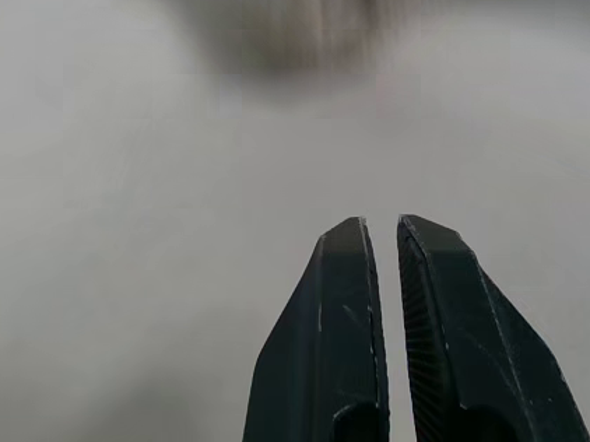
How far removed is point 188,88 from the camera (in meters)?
0.220

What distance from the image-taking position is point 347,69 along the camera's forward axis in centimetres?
22.6

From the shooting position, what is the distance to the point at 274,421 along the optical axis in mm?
60

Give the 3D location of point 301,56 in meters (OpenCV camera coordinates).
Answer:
(0.003, -0.070, 0.231)

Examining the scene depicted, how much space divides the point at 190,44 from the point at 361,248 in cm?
18.7

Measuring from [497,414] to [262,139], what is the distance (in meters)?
0.155

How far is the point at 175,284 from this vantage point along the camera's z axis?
15.6cm

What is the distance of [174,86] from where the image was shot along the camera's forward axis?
0.724ft

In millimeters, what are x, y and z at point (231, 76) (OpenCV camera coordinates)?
(-26, -59, 224)

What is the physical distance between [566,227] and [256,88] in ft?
0.412

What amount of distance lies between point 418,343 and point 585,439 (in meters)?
0.024

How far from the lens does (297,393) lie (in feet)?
0.201

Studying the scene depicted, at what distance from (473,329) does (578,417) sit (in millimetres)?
15

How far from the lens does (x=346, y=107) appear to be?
0.698ft

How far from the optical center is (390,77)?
224mm

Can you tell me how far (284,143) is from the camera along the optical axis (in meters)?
0.200

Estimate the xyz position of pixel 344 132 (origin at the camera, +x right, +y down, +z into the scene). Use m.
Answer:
(0.019, -0.033, 0.204)
